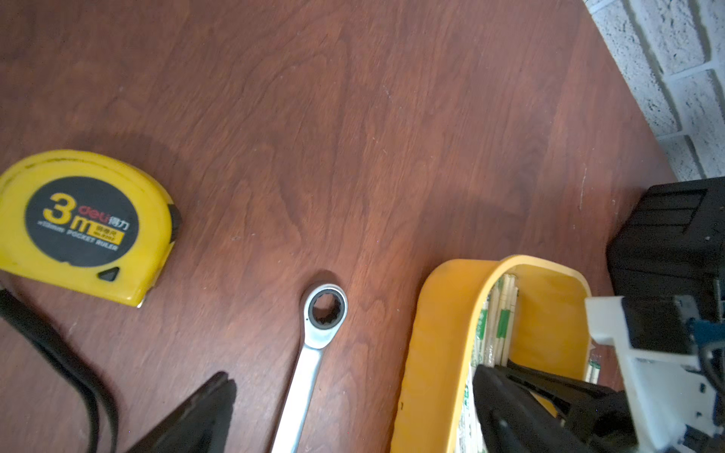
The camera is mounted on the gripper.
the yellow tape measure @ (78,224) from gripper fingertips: 12.4 cm
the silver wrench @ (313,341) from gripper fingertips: 7.9 cm
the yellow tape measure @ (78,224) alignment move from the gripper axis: 11.2 cm to the left, 4.4 cm up
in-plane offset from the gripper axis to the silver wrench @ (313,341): 2.9 cm to the left, 4.8 cm down
